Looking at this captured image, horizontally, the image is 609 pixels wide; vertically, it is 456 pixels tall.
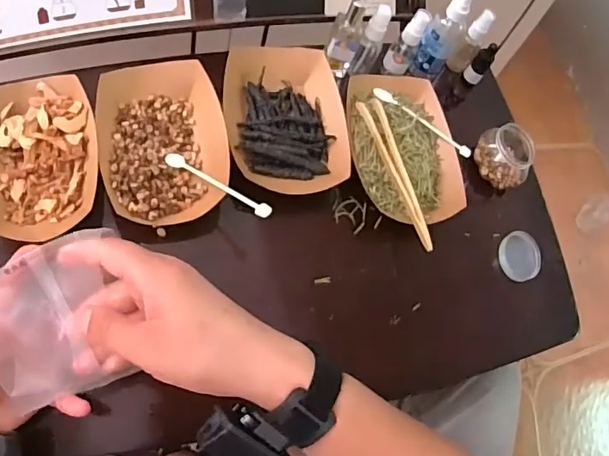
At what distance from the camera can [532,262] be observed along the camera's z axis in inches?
21.91

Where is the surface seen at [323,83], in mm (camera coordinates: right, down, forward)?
(25, -151, 546)

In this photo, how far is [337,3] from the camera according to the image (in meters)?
0.593

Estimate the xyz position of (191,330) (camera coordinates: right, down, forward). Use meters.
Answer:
(-0.063, 0.058, 0.293)

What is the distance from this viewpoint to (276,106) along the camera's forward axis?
537 mm

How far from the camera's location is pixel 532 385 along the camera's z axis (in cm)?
115.0

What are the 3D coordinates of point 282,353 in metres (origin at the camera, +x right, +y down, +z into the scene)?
(-0.011, 0.073, 0.305)

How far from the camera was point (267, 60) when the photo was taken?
55.0cm

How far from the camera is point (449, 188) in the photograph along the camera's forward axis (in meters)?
0.541

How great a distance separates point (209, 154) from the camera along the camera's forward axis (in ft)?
1.633

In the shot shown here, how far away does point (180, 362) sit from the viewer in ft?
0.956

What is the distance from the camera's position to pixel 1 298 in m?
0.334
